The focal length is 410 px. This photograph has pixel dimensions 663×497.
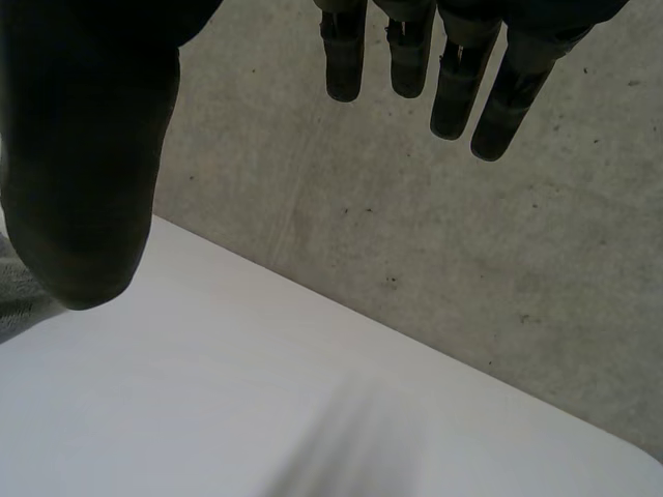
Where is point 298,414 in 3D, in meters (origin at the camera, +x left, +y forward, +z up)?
(0.031, 0.434, -0.181)

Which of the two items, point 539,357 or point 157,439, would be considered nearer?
point 157,439

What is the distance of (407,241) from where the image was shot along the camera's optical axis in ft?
2.122

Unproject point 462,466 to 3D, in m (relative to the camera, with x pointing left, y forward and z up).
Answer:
(-0.150, 0.450, -0.246)

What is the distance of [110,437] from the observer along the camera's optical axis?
1.100 ft

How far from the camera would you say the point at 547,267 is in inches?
22.86

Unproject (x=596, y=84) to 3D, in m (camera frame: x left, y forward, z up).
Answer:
(-0.348, 0.524, 0.209)

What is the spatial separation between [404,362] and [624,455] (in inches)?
12.45

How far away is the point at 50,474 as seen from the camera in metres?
0.293

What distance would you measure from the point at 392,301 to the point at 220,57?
0.516m

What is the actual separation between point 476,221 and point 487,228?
19 millimetres

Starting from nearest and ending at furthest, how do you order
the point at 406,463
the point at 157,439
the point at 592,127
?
the point at 157,439
the point at 406,463
the point at 592,127

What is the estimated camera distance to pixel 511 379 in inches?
24.55

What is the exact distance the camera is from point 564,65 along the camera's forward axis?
0.533 metres

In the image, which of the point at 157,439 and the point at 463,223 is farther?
the point at 463,223

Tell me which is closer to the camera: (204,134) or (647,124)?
(647,124)

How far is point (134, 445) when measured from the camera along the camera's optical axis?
335 millimetres

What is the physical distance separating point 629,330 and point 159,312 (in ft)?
2.061

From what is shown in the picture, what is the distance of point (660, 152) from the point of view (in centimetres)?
51.2

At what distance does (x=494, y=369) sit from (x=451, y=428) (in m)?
0.174

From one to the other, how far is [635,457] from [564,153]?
42.6 cm

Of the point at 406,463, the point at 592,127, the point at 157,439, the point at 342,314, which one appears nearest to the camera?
the point at 157,439

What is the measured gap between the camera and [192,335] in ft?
1.592
